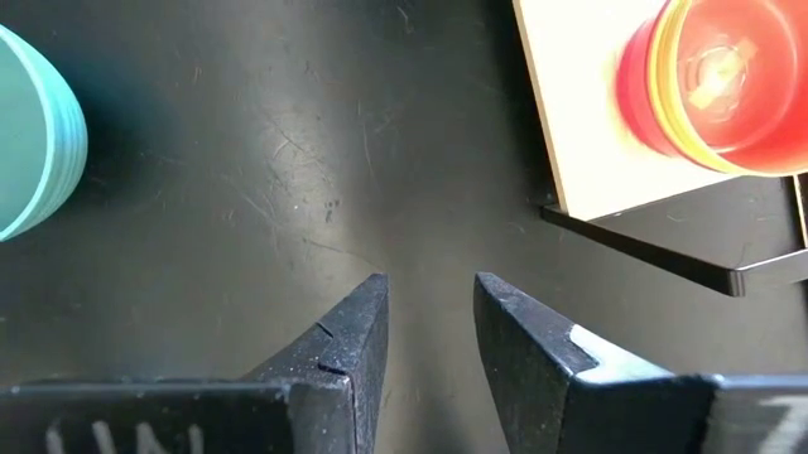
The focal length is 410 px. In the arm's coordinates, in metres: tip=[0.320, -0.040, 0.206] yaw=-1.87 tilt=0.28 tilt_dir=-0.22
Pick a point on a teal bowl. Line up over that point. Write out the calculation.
Teal bowl: pixel (59, 140)
Spot straight below the gripper: (421, 229)
Gap right in the image ~ -0.214 m
Gap up in the image ~ 0.057 m
Image right, in the arm's axes = (cos(yaw), sin(yaw)) = (cos(-1.87), sin(-1.87)) = (-0.295, -0.956)
Image up, in the arm's axes = (-sin(yaw), cos(yaw)) = (0.956, -0.295)
Move = gap right * image right + gap up * image up = -0.214 * (-0.295, -0.956) + 0.057 * (0.956, -0.295) = (0.118, 0.188) m
Target = tip + move = (0.320, -0.040) + (0.118, 0.188) = (0.438, 0.148) m
Distance to move = sqrt(0.118**2 + 0.188**2) = 0.222 m
Lined up before moving (within 0.02 m)? 0.222 >= 0.02, so no
